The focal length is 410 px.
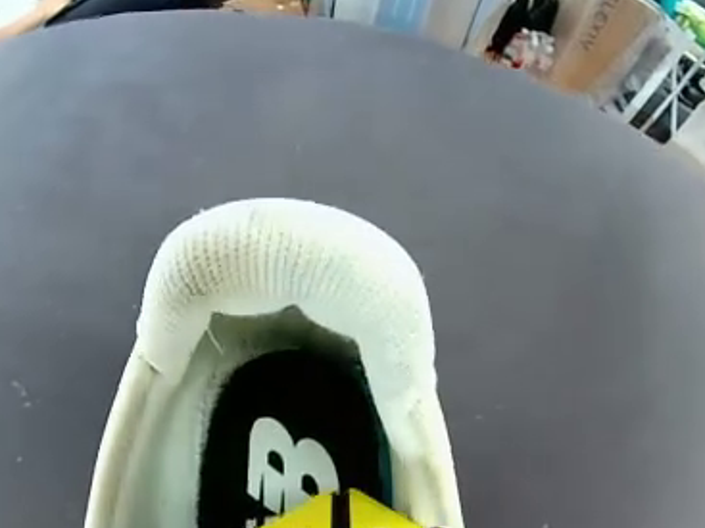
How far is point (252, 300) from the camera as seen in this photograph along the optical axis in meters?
0.098

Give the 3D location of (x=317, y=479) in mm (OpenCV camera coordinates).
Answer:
(-11, 66, 112)

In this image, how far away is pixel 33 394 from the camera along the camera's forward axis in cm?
14.1

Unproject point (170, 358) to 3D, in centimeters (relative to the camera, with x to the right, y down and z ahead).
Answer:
(-4.7, 2.3, 9.6)

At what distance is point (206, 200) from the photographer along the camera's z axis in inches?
7.98

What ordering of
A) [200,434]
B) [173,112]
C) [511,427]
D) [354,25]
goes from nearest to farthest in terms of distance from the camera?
[200,434] → [511,427] → [173,112] → [354,25]

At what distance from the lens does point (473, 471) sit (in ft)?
0.501

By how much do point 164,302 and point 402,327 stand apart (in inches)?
2.32

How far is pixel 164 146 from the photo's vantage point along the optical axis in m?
0.219

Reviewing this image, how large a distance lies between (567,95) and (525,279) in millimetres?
229

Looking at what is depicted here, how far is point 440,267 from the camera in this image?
0.201m

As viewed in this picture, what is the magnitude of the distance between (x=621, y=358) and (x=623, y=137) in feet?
0.753

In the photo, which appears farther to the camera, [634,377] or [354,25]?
[354,25]

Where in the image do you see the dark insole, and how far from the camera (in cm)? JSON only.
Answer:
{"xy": [287, 442], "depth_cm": 11.7}

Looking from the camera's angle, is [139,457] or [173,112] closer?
[139,457]

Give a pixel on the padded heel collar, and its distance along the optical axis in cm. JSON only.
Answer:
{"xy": [287, 260], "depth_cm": 9.3}

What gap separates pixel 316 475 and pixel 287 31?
1.056 feet

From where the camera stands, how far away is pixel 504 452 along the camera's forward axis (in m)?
0.158

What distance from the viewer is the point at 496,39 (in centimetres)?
171.9
